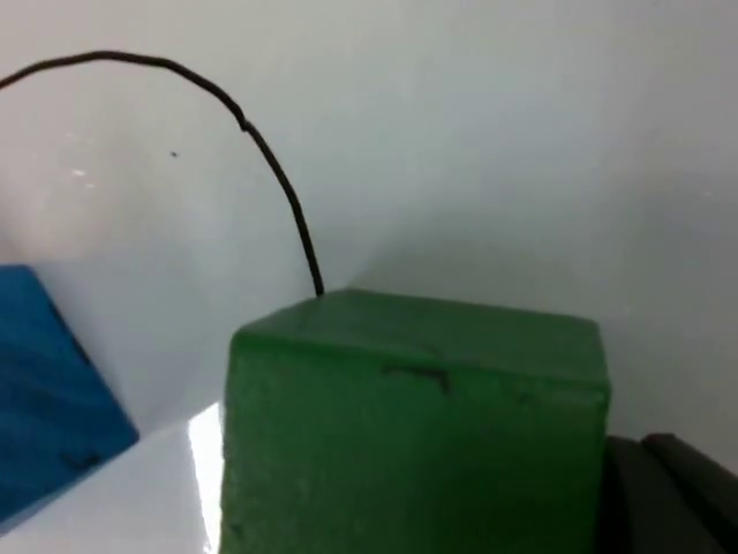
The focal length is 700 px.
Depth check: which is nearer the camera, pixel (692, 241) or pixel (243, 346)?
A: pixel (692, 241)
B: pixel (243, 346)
B: pixel (243, 346)
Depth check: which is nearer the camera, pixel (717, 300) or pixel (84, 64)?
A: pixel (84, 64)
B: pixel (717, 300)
B: pixel (717, 300)
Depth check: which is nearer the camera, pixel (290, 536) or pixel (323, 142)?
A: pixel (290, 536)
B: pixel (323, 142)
A: pixel (290, 536)
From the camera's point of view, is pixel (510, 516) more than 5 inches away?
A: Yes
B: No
B: No
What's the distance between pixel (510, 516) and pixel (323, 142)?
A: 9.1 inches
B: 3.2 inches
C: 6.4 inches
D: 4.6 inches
B: 3.2 inches
